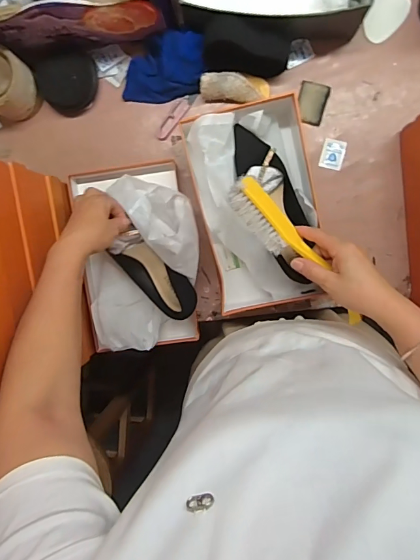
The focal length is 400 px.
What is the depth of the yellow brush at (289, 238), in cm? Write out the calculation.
Edge pixels: (235, 183), (356, 324)
Physical size parallel to the image plane ≈ 22.9 cm
Size in pixels = √((356 - 235)² + (324 - 183)²) = 186 px
Distance from the camera = focal length × physical size / size in pixels = 400 × 22.9 / 186 = 49.2 cm
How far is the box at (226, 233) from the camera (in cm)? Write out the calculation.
Edge pixels: (234, 105), (270, 306)
Physical size parallel to the image plane ≈ 31.0 cm
Size in pixels = √((270 - 234)² + (306 - 105)²) = 204 px
Distance from the camera = focal length × physical size / size in pixels = 400 × 31.0 / 204 = 60.8 cm
